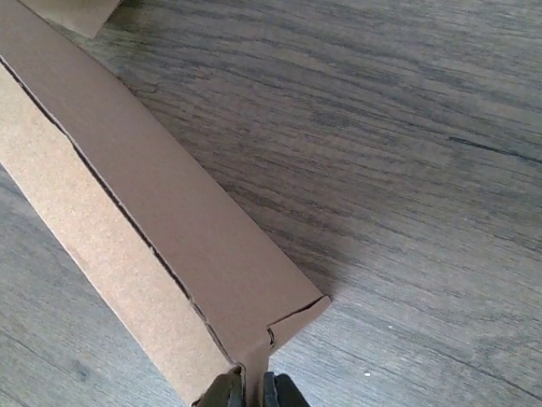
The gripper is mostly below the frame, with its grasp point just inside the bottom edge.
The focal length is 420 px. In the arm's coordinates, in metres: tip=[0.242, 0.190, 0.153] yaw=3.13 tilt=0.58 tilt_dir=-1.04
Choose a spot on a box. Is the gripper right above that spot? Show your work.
Box: pixel (26, 95)
Going straight down, the gripper lands at: (334, 321)
Gap right in the picture ≈ -0.079 m
Gap up in the picture ≈ 0.084 m
Picture right, in the arm's axes = (cos(yaw), sin(yaw)) = (cos(3.13), sin(3.13)) = (-1.000, 0.012)
Picture up, in the arm's axes = (-sin(yaw), cos(yaw)) = (-0.012, -1.000)
Move = gap right × picture right + gap up × picture up = -0.079 × (-1.000, 0.012) + 0.084 × (-0.012, -1.000) = (0.078, -0.085) m
New position = tip + move = (0.242, 0.190) + (0.078, -0.085) = (0.320, 0.105) m
Length of the move = √(0.078² + (-0.085)²) = 0.115 m
Lined up (within 0.02 m)? 0.115 ≥ 0.02, so no
